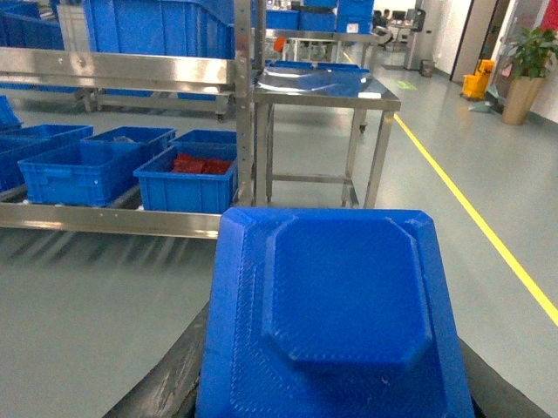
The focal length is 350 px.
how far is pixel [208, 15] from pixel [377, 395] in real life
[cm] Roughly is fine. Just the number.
129

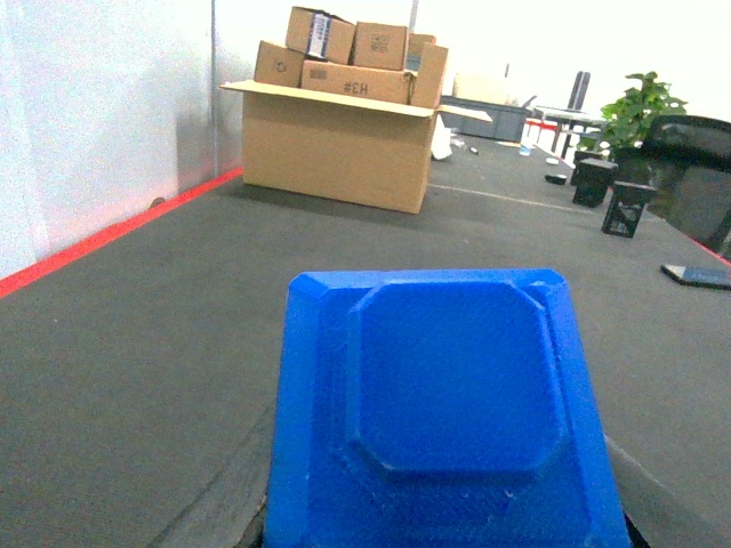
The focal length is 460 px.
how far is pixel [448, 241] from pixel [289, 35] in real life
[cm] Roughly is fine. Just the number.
60

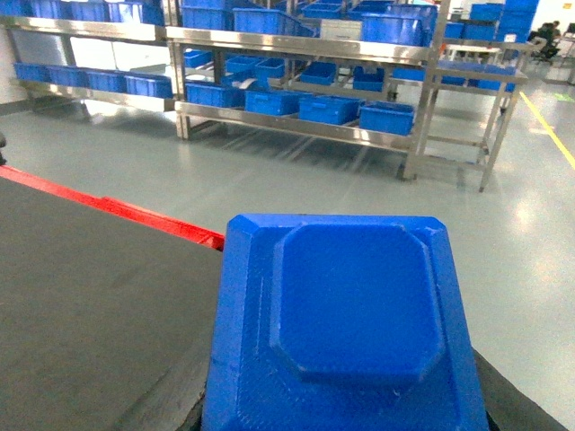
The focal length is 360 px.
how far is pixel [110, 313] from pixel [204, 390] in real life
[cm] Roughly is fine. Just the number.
37

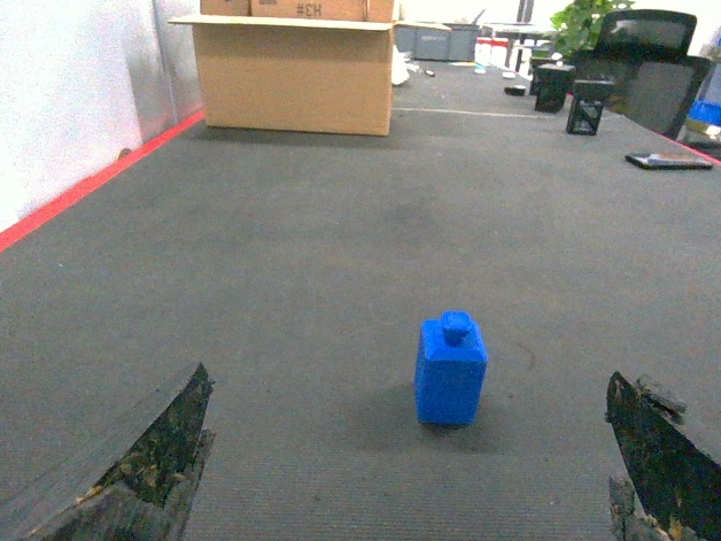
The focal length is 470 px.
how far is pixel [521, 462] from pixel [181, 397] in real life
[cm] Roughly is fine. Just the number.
31

